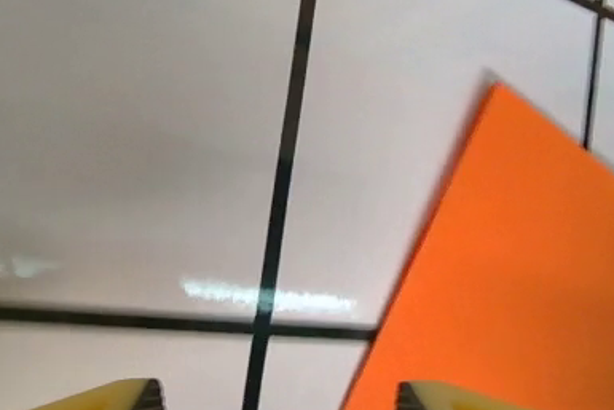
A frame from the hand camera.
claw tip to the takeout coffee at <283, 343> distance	can't see any takeout coffee
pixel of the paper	<546, 286>
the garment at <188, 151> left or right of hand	garment not found
